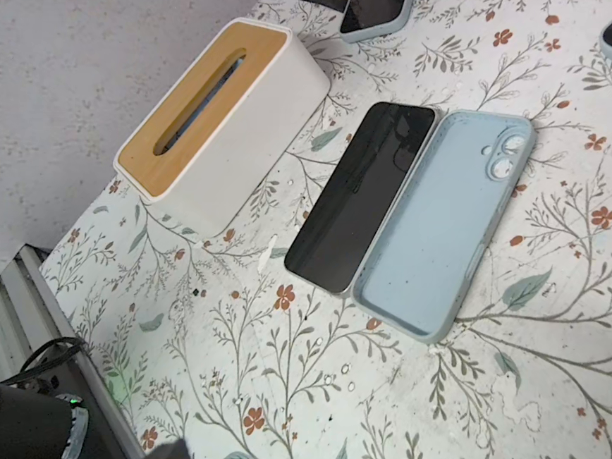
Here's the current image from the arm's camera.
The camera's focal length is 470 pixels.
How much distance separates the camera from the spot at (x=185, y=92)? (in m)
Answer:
0.487 metres
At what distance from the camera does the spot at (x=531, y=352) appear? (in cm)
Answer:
23.0 centimetres
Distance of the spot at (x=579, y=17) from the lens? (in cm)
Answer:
30.8 centimetres
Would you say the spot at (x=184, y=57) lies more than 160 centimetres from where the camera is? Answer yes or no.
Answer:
No
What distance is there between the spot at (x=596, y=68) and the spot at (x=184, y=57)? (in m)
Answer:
0.565 metres
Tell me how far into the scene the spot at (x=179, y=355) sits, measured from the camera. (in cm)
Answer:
40.2 centimetres
